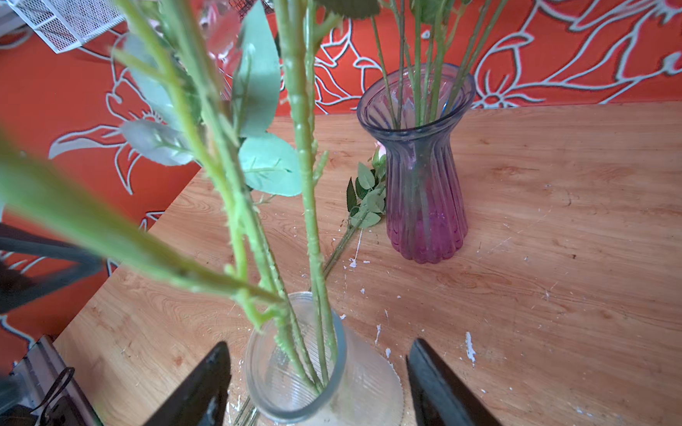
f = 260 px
Query: Taking 0.7 m as the threshold, is point (353, 197) beyond it from the camera? Yes or no?
Result: no
Query: Checking: how far is point (594, 115) from my camera right now in meters?
Result: approximately 0.437 m
Query: Please compare point (497, 40) and point (130, 399) and say which is nearer to the camera.
Result: point (130, 399)
Query: Please determine how far apart point (50, 142) and point (353, 197) are. [meters]
Result: approximately 0.644 m
Query: Give the depth of point (391, 345) relative to the camera. [meters]
Result: approximately 0.330 m
Query: How far would I have to move to get from point (524, 153) to point (130, 399) in a straight line in meters?
Result: approximately 0.715 m
Query: What's the camera's distance to point (50, 142) in meters?
Result: approximately 0.494 m
Query: Quick one: depth of point (524, 153) in meters?
Result: approximately 0.434 m
